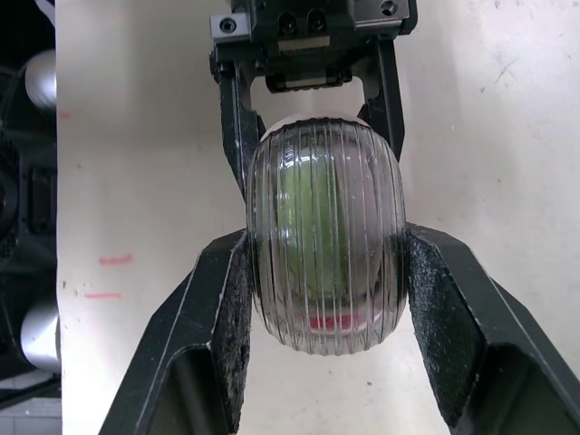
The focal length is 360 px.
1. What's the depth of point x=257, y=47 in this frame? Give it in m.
0.124 m.
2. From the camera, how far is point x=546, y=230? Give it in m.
0.187 m.
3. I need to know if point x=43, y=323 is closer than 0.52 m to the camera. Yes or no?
Yes.
